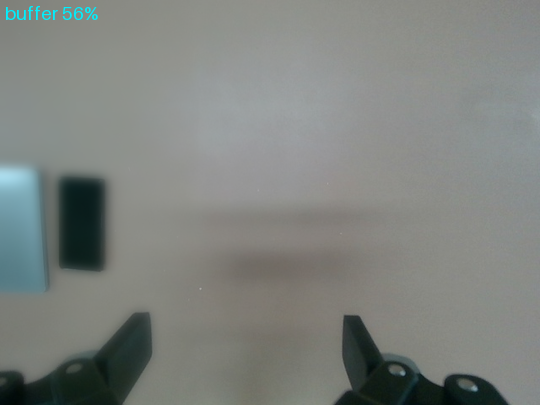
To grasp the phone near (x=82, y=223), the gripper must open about 75 mm.
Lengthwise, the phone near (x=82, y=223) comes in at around 156 mm.
